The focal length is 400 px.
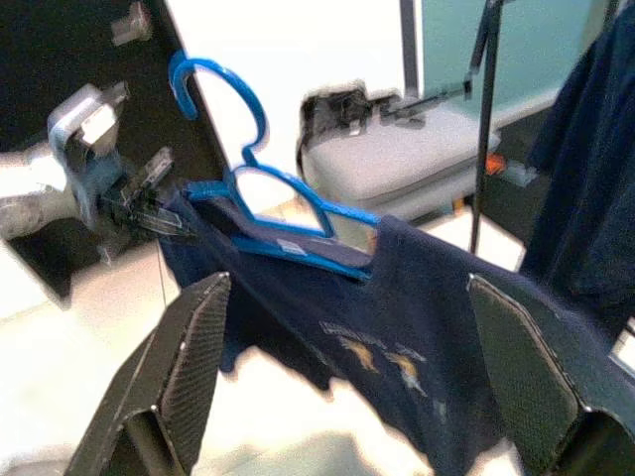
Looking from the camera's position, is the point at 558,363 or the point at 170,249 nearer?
the point at 558,363

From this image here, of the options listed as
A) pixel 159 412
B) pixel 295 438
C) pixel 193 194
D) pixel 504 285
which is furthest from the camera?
pixel 295 438

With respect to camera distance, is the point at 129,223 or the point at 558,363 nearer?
the point at 558,363

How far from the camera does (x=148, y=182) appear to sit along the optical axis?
376mm

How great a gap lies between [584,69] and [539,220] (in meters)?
0.241

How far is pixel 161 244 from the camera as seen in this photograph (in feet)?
1.208

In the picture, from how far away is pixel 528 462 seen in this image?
0.078 metres

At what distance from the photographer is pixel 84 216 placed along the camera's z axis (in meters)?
0.366

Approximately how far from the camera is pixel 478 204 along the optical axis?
2.603 feet

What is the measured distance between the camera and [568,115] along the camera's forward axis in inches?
25.41

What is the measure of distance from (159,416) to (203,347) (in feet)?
0.066

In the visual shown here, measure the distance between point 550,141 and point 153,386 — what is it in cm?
77.5

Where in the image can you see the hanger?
[267,197]

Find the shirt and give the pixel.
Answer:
[403,342]

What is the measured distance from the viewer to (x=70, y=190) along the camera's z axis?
37.7 cm

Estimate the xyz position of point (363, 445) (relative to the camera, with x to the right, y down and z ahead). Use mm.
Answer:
(101, 481, 898)

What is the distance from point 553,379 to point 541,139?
2.484 feet

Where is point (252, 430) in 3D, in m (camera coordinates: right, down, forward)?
(-0.160, 0.479, 0.959)

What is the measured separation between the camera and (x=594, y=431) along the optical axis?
0.064 metres
